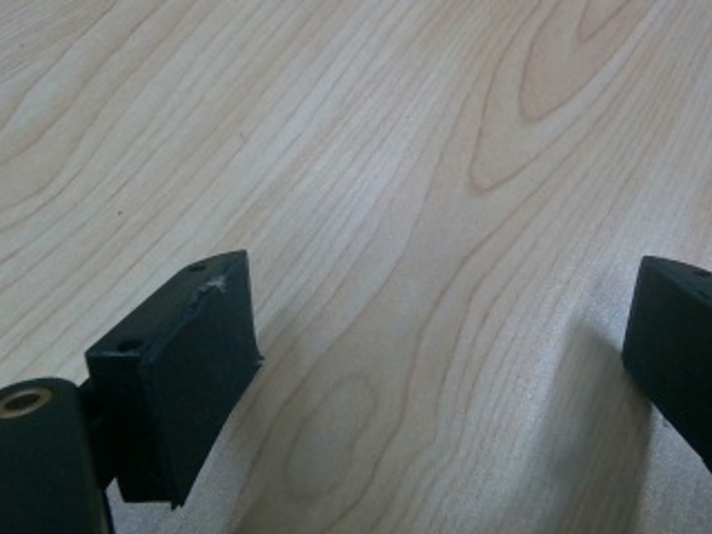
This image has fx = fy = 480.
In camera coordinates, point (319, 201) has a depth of 5 in.
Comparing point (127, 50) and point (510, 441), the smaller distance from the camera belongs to point (510, 441).
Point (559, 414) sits 4 in from the camera.
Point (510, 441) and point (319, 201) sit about 3 in from each other.
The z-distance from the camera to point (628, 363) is 4 in.
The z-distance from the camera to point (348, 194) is 5 in.
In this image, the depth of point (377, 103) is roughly 5 in.
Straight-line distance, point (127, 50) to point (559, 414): 6 in.
